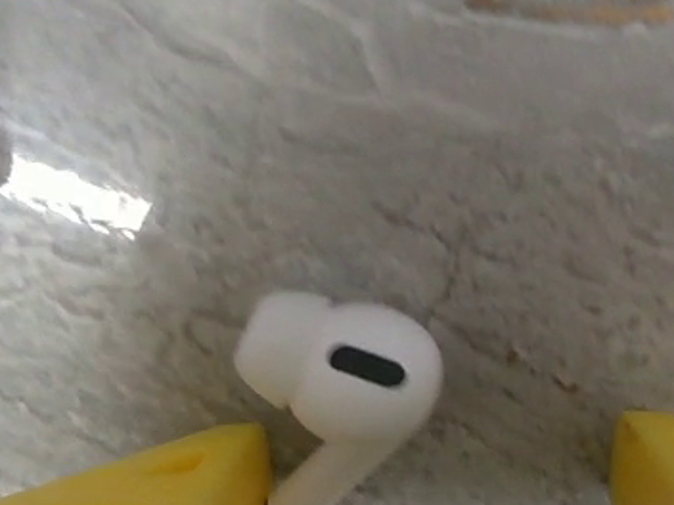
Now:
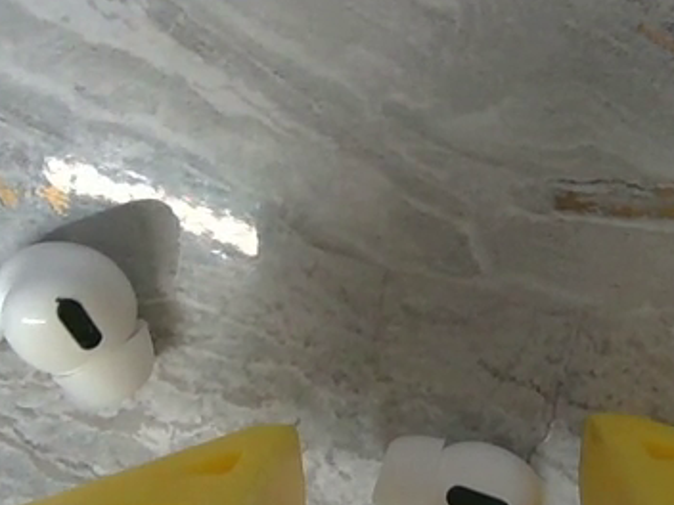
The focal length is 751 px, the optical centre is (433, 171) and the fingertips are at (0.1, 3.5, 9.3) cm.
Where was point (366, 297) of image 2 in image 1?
[236, 119]
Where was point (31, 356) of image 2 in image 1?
out of view
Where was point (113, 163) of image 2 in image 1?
out of view
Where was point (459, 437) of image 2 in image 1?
[345, 297]
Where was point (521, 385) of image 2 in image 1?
[420, 231]
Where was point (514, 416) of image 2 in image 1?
[410, 269]
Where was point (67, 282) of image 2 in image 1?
out of view
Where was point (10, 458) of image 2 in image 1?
out of view
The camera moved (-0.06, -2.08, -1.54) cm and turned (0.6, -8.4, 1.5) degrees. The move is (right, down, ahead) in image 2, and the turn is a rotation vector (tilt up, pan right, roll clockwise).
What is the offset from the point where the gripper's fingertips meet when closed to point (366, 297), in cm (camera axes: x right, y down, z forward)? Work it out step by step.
Same point in image 1: (236, 119)
Lens distortion: small
With the camera's turn undone = (236, 119) rotated by (-0.6, 8.4, -1.5) degrees = (349, 132)
Parallax in y = 132 − 297 = -165 px
Pixels from centre = 132 − 171 = -39 px
Depth = (focal length × move down − pixels from centre × move ahead) ÷ parallax = (751 × (-2.08) − (-39) × (-1.54)) ÷ (-165) = (-1562.08 − 60.06) ÷ (-165) = -1622.14 ÷ (-165) = 9.8 cm
Right of the camera = (x − centre x) × depth ÷ focal length = (366 − 433) × 9.8 ÷ 751 = -0.9 cm
Down from the camera = (y − centre y) × depth ÷ focal length = (297 − 171) × 9.8 ÷ 751 = 1.6 cm
From the fingertips = (right, down, depth) − fingertips = (-0.9, 1.6, 9.8) − (0.1, 3.5, 9.3) = (-1.0, -1.9, 0.5) cm
Would closing now pinch that exact spot? maybe
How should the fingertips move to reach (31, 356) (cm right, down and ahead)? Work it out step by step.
Same point in image 1: out of view, so can't triangulate
Depth by eye ≈ 9.0 cm
Right of the camera = (x − centre x) × depth ÷ focal length = (31 − 433) × 9.0 ÷ 751 = -4.8 cm
Down from the camera = (y − centre y) × depth ÷ focal length = (356 − 171) × 9.0 ÷ 751 = 2.2 cm
From the fingertips = (right, down, depth) − fingertips = (-4.8, 2.2, 9.0) − (0.1, 3.5, 9.3) = (-4.9, -1.3, -0.3) cm
Would closing now pinch that exact spot? maybe
